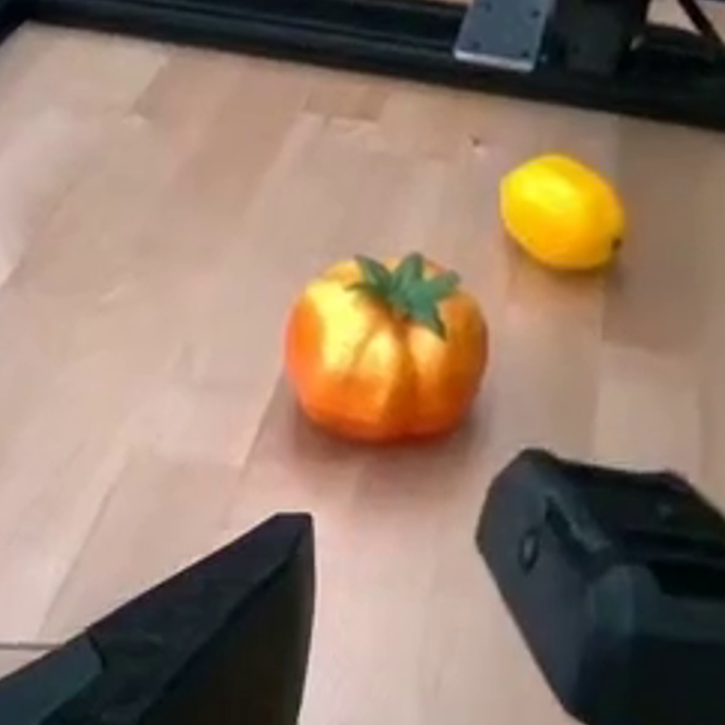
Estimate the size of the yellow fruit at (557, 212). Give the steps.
Actual size ~ 5.8 cm
Endpoints: (501, 212), (621, 212)
Size in pixels = 621 - 501 = 120 px
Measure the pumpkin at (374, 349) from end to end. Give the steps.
Actual size ~ 7.9 cm
Endpoints: (286, 349), (486, 349)
Size in pixels = 486 - 286 = 200 px
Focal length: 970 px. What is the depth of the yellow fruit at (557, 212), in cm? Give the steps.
Distance = focal length * actual size / size in pixels = 970 * 5.8 / 120 = 46.9 cm
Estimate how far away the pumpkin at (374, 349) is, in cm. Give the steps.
Distance = focal length * actual size / size in pixels = 970 * 7.9 / 200 = 38.3 cm
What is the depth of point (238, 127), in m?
0.543
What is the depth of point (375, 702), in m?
0.327
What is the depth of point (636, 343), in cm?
45.3
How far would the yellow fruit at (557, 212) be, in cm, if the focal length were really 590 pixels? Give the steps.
Distance = focal length * actual size / size in pixels = 590 * 5.8 / 120 = 28.5 cm
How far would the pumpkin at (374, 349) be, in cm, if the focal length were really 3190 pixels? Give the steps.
Distance = focal length * actual size / size in pixels = 3190 * 7.9 / 200 = 126.0 cm
